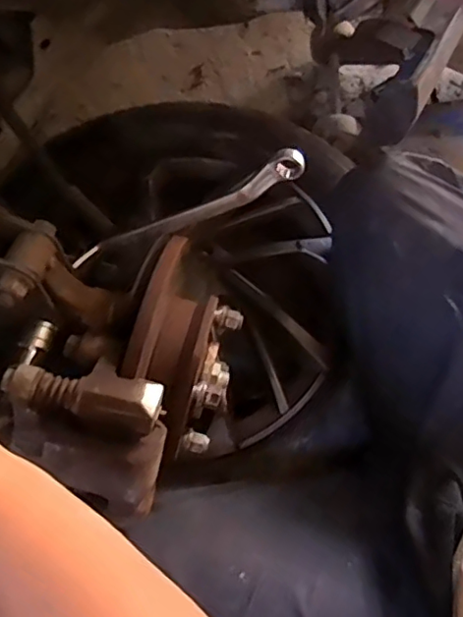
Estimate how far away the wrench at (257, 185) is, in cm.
41.5
